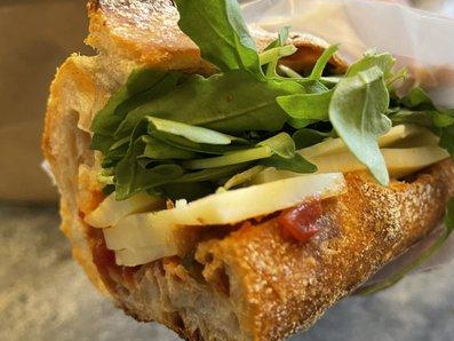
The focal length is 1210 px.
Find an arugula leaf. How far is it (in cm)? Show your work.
Pixel: (217, 104)
Endpoints: (103, 109), (302, 90)
Apparent span = sqrt((302 - 103)^2 + (109 - 90)^2) = 200 px
Physical span ≈ 5.4 cm
Distance from the camera = focal length * physical span / apparent span = 1210 * 5.4 / 200 = 32.7 cm
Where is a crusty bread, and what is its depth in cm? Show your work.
Pixel: (239, 259)
Endpoints: (50, 97), (359, 283)
Apparent span = sqrt((359 - 50)^2 + (283 - 97)^2) = 361 px
Physical span ≈ 10.1 cm
Distance from the camera = focal length * physical span / apparent span = 1210 * 10.1 / 361 = 33.9 cm
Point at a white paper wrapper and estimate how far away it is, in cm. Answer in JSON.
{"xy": [427, 47], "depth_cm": 39.2}
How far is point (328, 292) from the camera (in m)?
0.34
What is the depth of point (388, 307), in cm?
42.5
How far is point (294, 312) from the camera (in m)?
0.33
